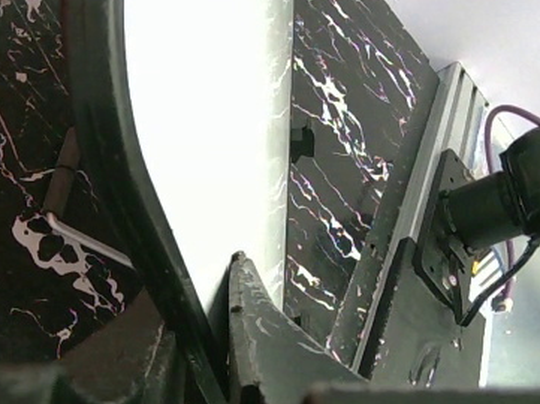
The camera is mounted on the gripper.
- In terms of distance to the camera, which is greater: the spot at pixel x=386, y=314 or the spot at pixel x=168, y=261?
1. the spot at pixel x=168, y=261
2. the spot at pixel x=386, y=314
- 2. the spot at pixel x=386, y=314
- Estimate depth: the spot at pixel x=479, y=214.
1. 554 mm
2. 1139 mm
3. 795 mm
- 1. 554 mm
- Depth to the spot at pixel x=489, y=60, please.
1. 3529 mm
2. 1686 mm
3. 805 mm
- 3. 805 mm
